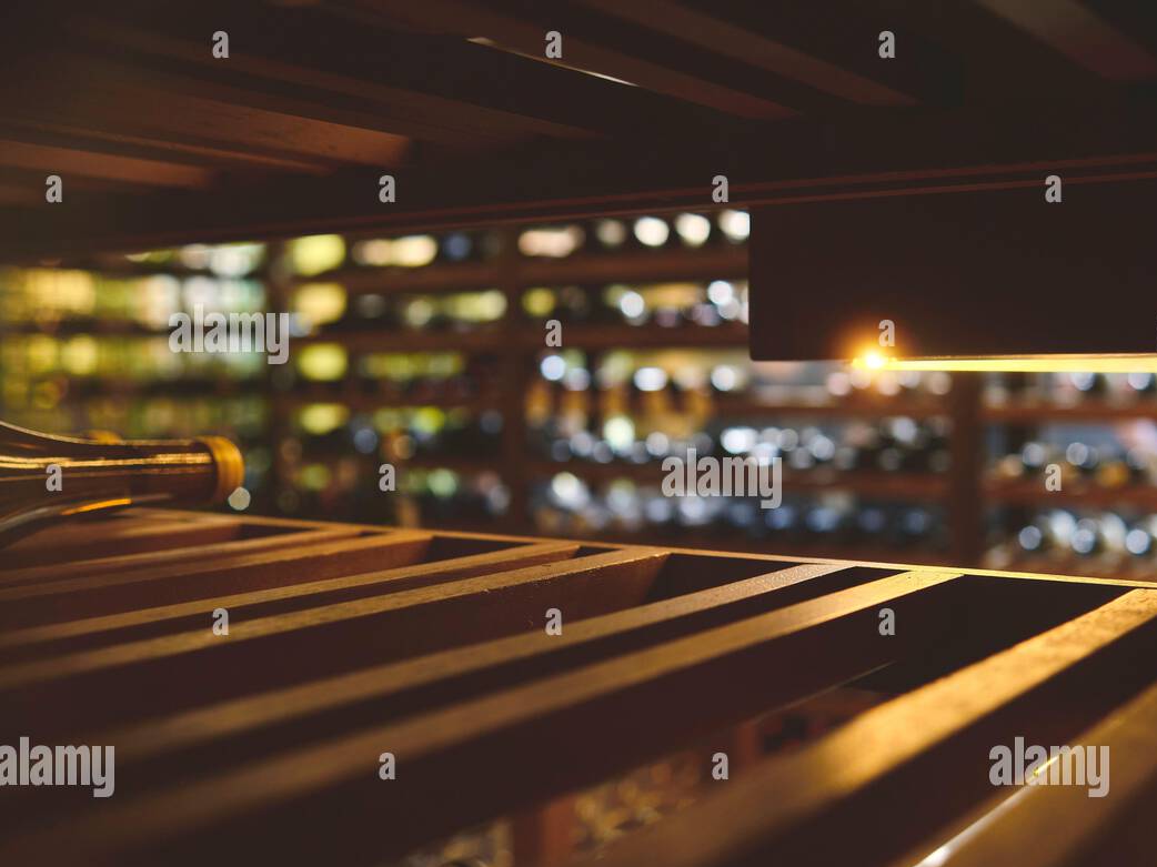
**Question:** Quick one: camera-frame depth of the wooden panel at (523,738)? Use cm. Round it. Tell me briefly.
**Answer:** 52 cm, roughly.

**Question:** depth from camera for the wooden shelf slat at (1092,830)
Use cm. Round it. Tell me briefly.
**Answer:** 48 cm.

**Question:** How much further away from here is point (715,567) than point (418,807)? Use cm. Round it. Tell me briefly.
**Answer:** Roughly 29 cm farther from the camera.

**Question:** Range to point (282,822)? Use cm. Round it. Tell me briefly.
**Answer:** Looks like 47 cm.

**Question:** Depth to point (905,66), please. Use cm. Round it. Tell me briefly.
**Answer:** Approximately 63 cm.

